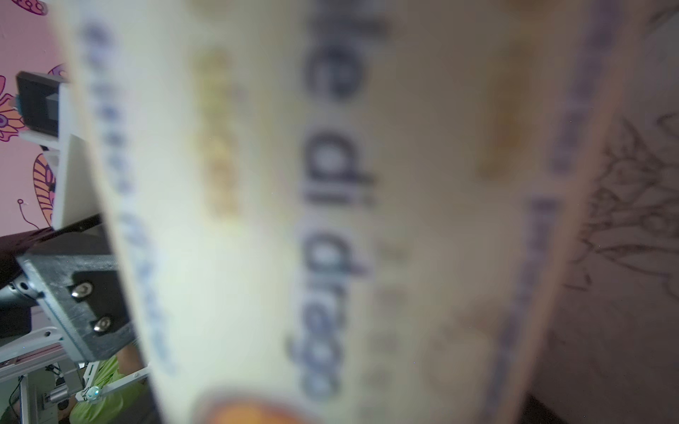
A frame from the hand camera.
Estimate how far the surface at (x=80, y=351) lies from the surface at (x=96, y=307) in the physical scene. Use centimetres.
=> approx 2 cm
Please compare the surface at (x=185, y=409) and the surface at (x=81, y=275) and say which is nearer to the camera.
=> The surface at (x=185, y=409) is nearer.
how far away is the surface at (x=81, y=275) from the surface at (x=78, y=263)
Use centimetres.
=> That's roughly 1 cm.
